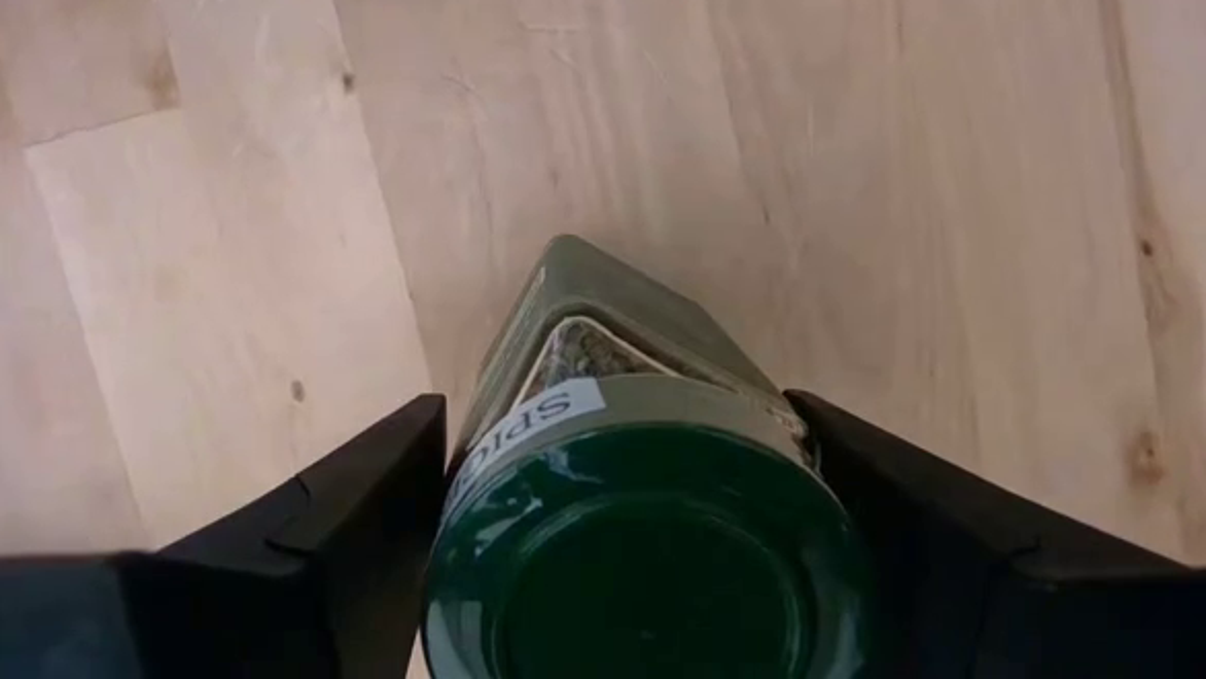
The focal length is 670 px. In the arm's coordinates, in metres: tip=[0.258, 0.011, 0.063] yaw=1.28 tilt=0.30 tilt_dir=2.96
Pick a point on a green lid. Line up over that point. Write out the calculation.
Green lid: pixel (641, 535)
Spot straight below the gripper: (614, 432)
Gap right in the picture ≈ 0.000 m
Gap up in the picture ≈ 0.000 m
Picture right, in the arm's axes = (cos(yaw), sin(yaw)) = (cos(1.28), sin(1.28)) = (0.287, 0.958)
Picture up, in the arm's axes = (-sin(yaw), cos(yaw)) = (-0.958, 0.287)
Move = gap right × picture right + gap up × picture up = 0.000 × (0.287, 0.958) + 0.000 × (-0.958, 0.287) = (0.000, 0.000) m
Goal = tip + move = (0.258, 0.011) + (0.000, 0.000) = (0.258, 0.011) m
Length of the move = √(0.000² + 0.000²) = 0.000 m
Lined up already (within 0.02 m)? 0.000 < 0.02, so yes
